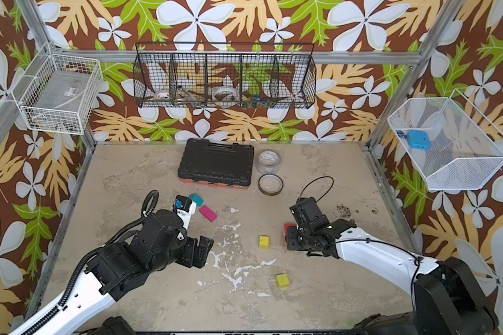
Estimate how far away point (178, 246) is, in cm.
61.4
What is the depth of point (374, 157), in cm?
125.0
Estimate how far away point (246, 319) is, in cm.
81.0
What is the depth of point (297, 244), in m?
0.811
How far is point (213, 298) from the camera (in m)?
0.847
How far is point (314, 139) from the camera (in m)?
1.263
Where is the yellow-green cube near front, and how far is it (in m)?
(283, 281), 0.850 m
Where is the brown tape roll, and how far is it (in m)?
(265, 193), 1.070 m
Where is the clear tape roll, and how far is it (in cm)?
(268, 161), 116.5 cm
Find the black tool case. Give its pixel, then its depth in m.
(202, 161), 1.110 m
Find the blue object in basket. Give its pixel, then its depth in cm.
(419, 139), 87.2 cm
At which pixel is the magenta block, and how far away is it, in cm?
(210, 215), 101.0 cm
